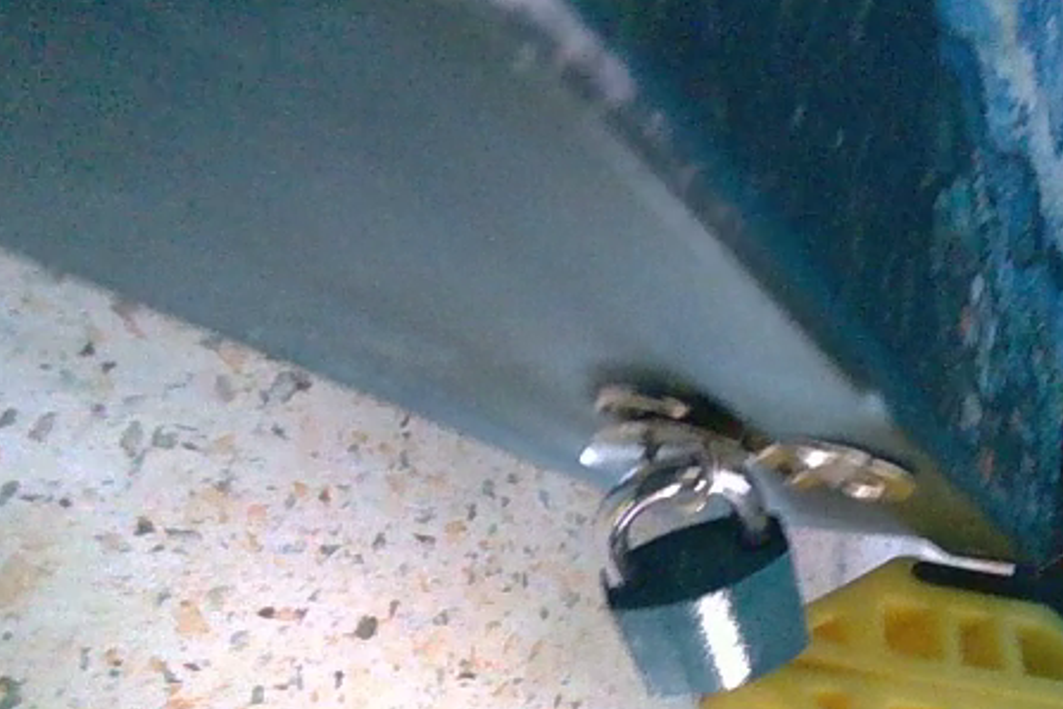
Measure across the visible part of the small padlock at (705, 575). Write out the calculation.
Actual size: about 2.4 cm
Edge pixels: (607, 599), (790, 556)
Apparent size = sqrt((790 - 607)^2 + (599 - 556)^2) = 188 px
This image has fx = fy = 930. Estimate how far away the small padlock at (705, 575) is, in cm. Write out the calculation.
Distance from the camera = focal length * actual size / apparent size = 930 * 2.4 / 188 = 11.9 cm
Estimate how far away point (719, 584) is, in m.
0.11
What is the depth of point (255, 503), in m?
0.11
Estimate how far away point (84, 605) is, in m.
0.10
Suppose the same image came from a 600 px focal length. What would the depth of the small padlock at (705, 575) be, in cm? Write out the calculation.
Distance from the camera = focal length * actual size / apparent size = 600 * 2.4 / 188 = 7.7 cm
